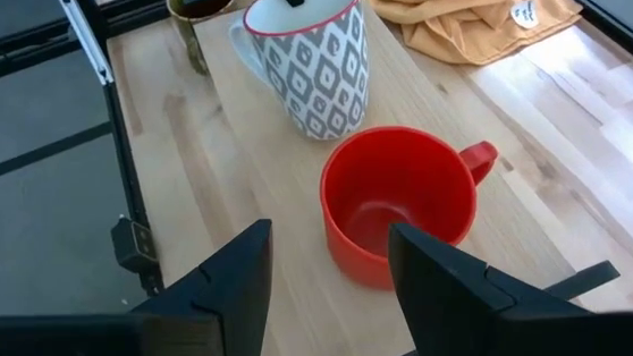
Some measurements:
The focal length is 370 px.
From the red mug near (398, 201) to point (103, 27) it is 24.2 in.
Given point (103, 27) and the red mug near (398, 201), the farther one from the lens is point (103, 27).
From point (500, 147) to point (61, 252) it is 58.6 in.
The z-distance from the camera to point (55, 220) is 55.0 in.
